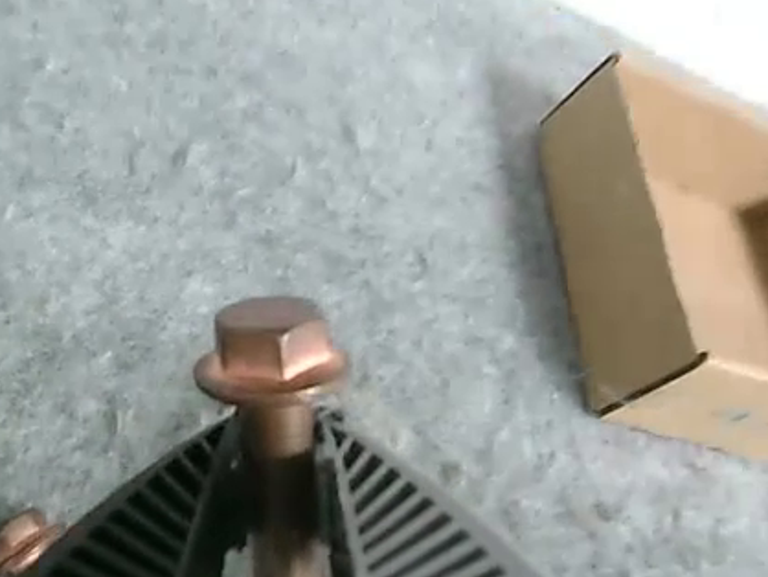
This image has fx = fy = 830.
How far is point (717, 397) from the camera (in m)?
0.29
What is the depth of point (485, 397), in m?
0.29
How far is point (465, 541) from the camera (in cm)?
9.9
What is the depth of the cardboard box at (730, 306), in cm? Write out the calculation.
Physical span ≈ 16.2 cm
Edge pixels: (686, 82), (760, 457)
Apparent span = √((760 - 686)² + (457 - 82)²) = 382 px
Depth = focal length · physical span / apparent span = 830 · 16.2 / 382 = 35.2 cm
